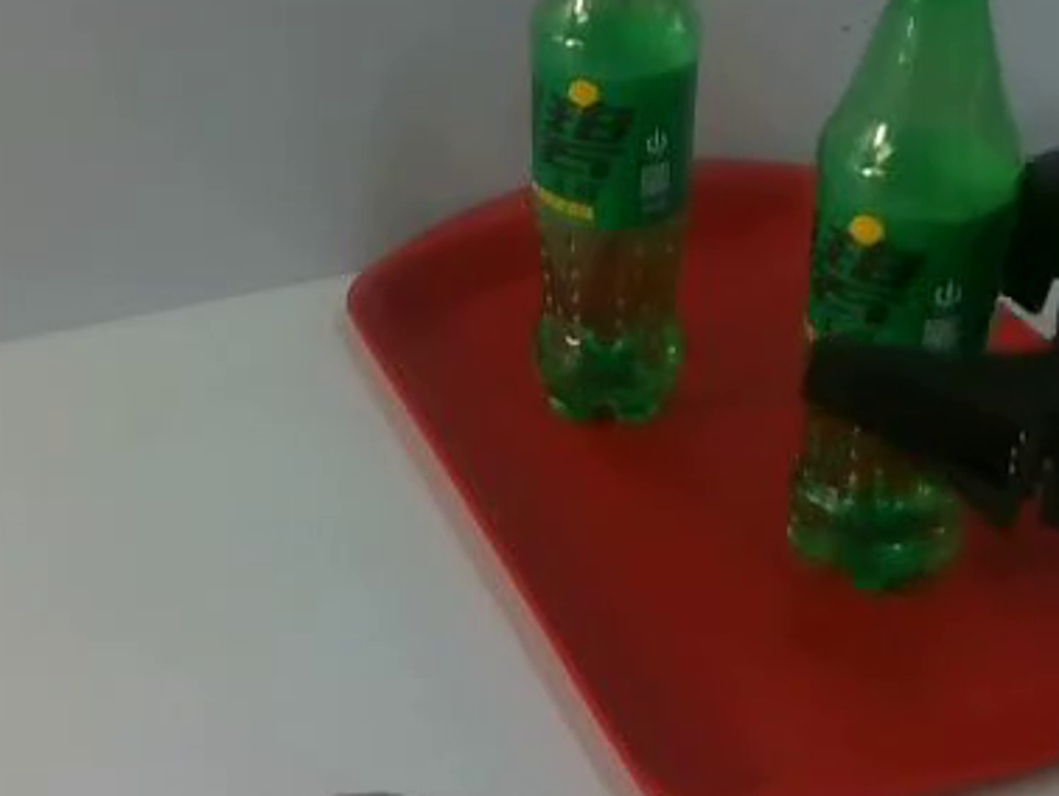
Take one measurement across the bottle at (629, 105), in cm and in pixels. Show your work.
Actual size ≈ 5.6 cm
Edge pixels: (533, 105), (693, 105)
Size in pixels = 693 − 533 = 160 px
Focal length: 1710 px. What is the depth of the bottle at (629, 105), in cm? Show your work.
Distance from the camera = focal length × actual size / size in pixels = 1710 × 5.6 / 160 = 59.9 cm
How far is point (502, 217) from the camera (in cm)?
76.8
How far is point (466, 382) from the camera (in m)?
0.71
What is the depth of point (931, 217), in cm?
50.7
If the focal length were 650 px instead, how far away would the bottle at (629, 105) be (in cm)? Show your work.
Distance from the camera = focal length × actual size / size in pixels = 650 × 5.6 / 160 = 22.7 cm
